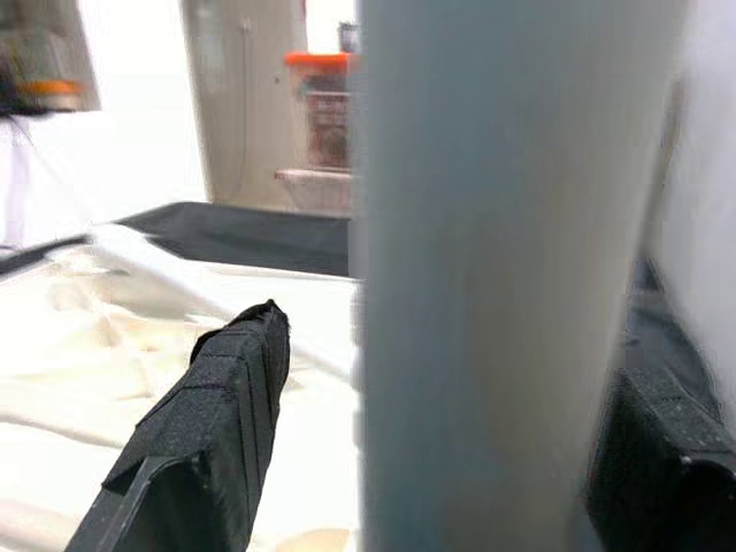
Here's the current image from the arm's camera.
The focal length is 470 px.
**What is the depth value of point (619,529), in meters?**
Around 0.070m.

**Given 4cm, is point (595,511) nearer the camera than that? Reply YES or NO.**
NO

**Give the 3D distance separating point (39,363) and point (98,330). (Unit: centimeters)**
Roughly 5.0cm.

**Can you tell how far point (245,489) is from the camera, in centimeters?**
7.3cm from the camera.

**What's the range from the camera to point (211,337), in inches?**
Looks like 3.4in.

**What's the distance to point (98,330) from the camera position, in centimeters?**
Somewhere near 40.9cm.

